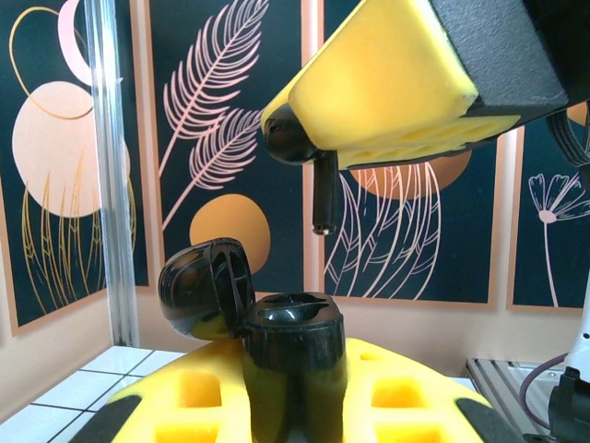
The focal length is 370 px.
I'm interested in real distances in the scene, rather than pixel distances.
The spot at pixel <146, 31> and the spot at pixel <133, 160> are 10.2 inches apart.
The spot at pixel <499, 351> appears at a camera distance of 26.9 inches.
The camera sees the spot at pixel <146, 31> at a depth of 28.8 inches.
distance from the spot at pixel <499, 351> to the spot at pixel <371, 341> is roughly 9.4 inches
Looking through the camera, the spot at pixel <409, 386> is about 3.3 inches away.
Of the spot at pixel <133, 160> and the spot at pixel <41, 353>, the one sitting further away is the spot at pixel <133, 160>.
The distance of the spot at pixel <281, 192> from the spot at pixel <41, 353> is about 20.2 inches.
